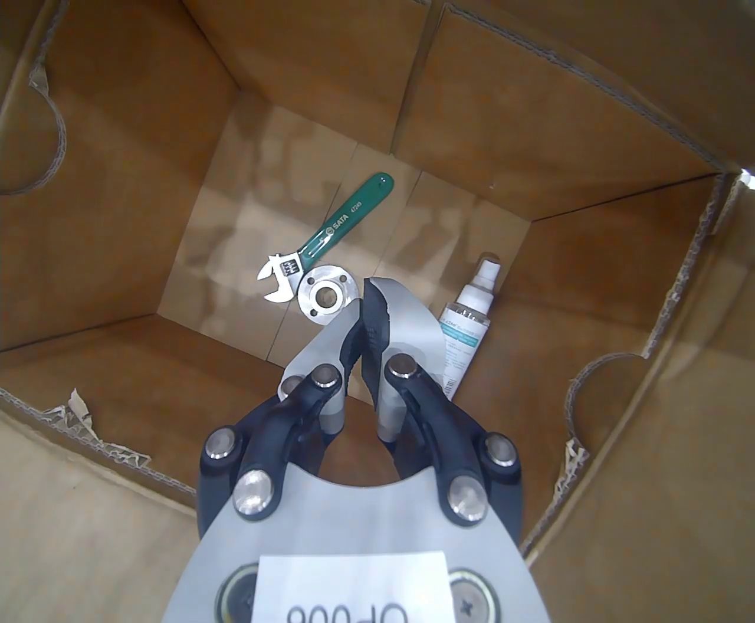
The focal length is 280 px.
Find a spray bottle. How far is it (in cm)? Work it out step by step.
Pixel: (465, 323)
Edges: (441, 314), (483, 336)
Size in the image = sqrt((483 - 441)^2 + (336 - 314)^2) = 47 px
True size: about 3.8 cm
Distance = focal length * true size / size in the image = 280 * 3.8 / 47 = 22.6 cm
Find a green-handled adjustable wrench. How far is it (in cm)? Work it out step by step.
Pixel: (289, 269)
Edges: (277, 280), (377, 173)
Size in the image = sqrt((377 - 277)^2 + (280 - 173)^2) = 146 px
True size: about 13.0 cm
Distance = focal length * true size / size in the image = 280 * 13.0 / 146 = 24.9 cm
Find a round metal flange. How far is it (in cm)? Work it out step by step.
Pixel: (328, 288)
Edges: (302, 311), (347, 272)
Size in the image = sqrt((347 - 302)^2 + (311 - 272)^2) = 60 px
True size: about 5.5 cm
Distance = focal length * true size / size in the image = 280 * 5.5 / 60 = 25.7 cm
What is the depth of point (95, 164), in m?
0.153
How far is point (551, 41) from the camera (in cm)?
9.3
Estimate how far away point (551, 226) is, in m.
0.217
